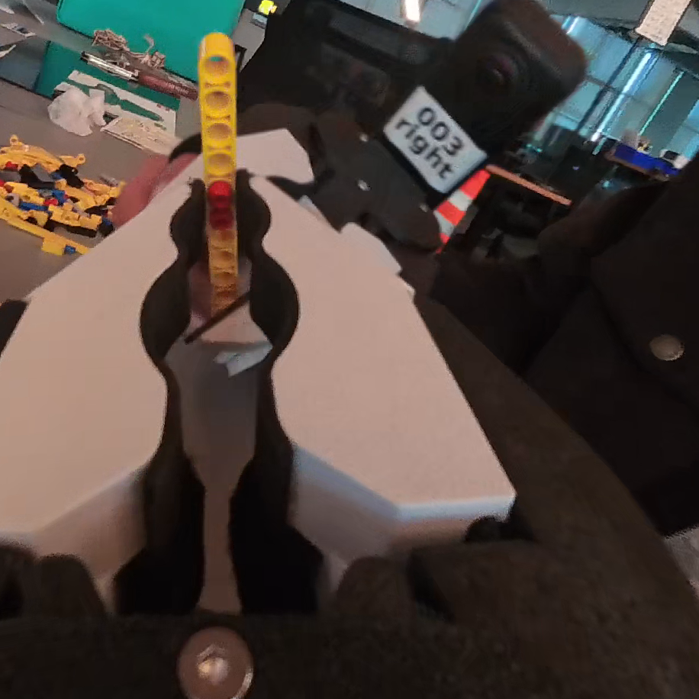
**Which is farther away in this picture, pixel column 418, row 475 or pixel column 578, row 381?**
Pixel column 578, row 381

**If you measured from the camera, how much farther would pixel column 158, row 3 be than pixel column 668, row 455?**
0.843 m

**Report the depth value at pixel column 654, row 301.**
0.389 m

